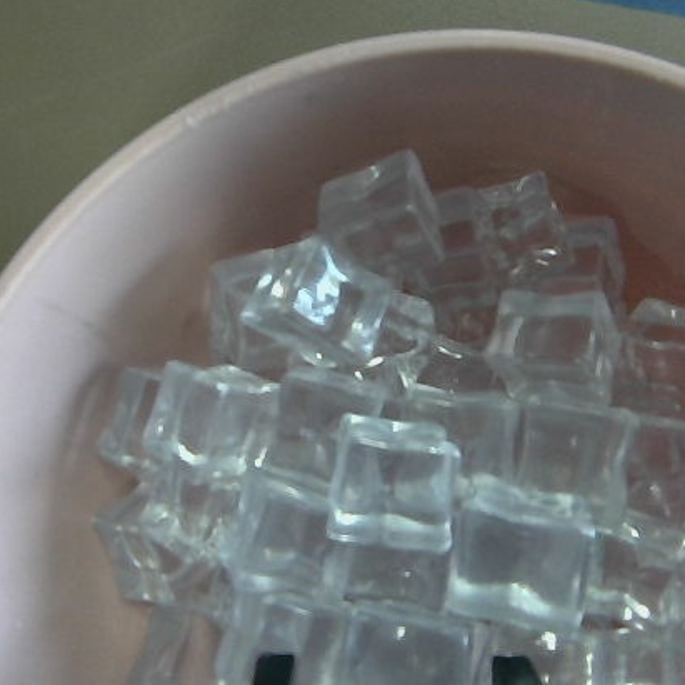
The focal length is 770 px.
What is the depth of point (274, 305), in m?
0.170
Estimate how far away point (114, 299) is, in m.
0.167
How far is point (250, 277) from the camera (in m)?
0.180
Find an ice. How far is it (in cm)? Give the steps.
Location: (394, 480)
Opposite edges: (387, 543), (400, 422)
Span in pixels = sqrt((400 - 387)^2 + (543 - 422)^2) = 122 px
Real span: about 2.5 cm
Distance from the camera = focal length * real span / span in pixels = 770 * 2.5 / 122 = 15.8 cm
